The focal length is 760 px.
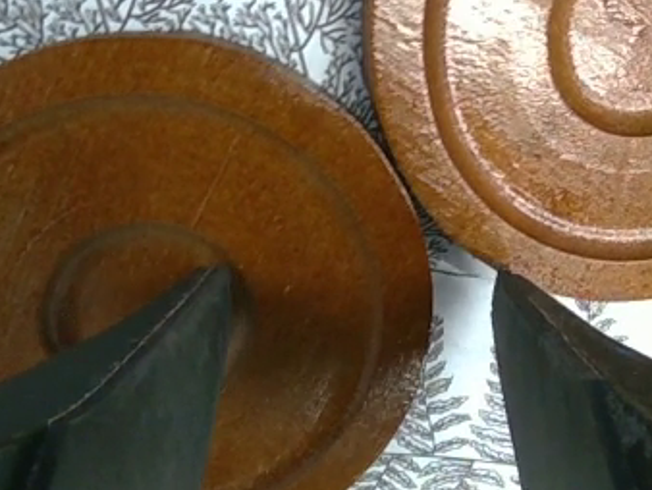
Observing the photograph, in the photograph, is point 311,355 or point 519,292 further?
point 311,355

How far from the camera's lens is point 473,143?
0.468 feet

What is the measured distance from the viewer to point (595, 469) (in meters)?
0.085

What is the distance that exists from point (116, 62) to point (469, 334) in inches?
3.62

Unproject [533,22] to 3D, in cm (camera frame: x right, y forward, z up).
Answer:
(3.9, 13.7, 4.2)

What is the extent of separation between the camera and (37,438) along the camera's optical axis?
0.070m

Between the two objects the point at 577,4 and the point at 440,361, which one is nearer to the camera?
the point at 577,4

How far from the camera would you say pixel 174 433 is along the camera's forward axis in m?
0.112

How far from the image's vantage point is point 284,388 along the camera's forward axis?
157mm

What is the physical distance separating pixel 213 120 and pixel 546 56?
64 mm

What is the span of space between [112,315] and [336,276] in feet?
0.145

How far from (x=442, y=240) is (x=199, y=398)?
6.1 centimetres

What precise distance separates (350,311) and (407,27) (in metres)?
0.056

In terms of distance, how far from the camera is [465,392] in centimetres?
17.1

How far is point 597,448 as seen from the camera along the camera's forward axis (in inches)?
3.30

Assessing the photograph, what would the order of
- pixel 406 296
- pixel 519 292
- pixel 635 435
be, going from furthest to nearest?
pixel 406 296, pixel 519 292, pixel 635 435

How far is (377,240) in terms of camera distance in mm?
147

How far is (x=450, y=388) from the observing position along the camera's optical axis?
17.1 centimetres

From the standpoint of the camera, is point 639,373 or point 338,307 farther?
point 338,307

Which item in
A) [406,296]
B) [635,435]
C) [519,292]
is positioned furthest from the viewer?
[406,296]

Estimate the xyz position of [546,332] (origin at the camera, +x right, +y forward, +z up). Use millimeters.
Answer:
(32, 108, -13)

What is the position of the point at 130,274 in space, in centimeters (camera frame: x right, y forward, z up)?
(-3.7, 14.8, -0.6)

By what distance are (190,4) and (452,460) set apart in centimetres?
11.5
